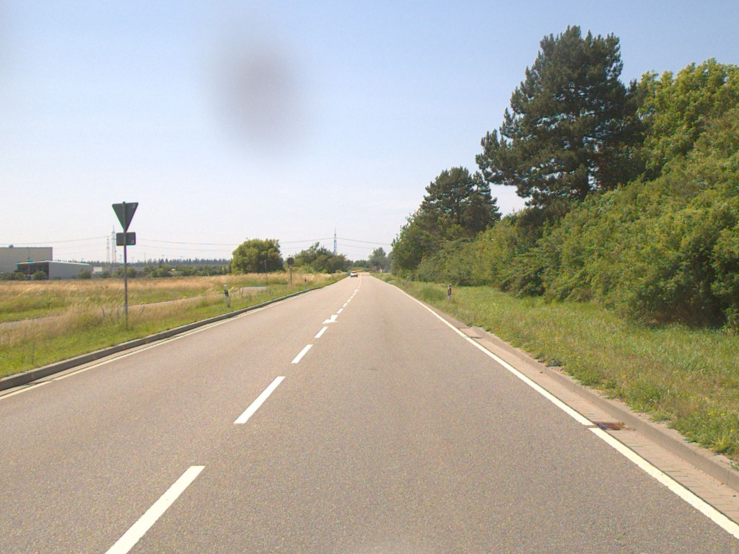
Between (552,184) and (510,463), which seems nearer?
(510,463)

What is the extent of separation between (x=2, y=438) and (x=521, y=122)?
37253 mm

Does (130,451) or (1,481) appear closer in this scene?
(1,481)

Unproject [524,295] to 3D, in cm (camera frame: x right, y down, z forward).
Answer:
(677, 78, 3762)

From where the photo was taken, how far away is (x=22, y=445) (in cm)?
857

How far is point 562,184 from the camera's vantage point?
40.4 meters

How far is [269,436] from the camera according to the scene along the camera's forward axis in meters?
8.23

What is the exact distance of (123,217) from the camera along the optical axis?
76.7ft

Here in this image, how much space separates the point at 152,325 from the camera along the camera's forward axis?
2586 cm

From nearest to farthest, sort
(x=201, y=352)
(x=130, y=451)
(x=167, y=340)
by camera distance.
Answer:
(x=130, y=451), (x=201, y=352), (x=167, y=340)

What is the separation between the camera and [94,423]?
969cm

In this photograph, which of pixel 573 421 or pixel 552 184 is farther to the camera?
pixel 552 184

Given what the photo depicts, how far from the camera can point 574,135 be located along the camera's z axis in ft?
134

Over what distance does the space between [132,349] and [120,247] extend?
4492mm

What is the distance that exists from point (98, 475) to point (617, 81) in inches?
1607

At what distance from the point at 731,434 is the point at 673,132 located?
35.5 meters

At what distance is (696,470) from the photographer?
264 inches

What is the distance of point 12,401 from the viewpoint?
39.0 feet

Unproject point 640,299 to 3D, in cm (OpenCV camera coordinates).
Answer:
(633, 50, 1991)

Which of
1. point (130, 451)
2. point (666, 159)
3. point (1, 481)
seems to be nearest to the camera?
point (1, 481)

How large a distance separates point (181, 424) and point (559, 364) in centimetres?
637

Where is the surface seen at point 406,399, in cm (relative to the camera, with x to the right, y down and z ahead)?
(46, 143, 1060)

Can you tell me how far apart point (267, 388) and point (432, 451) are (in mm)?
4708
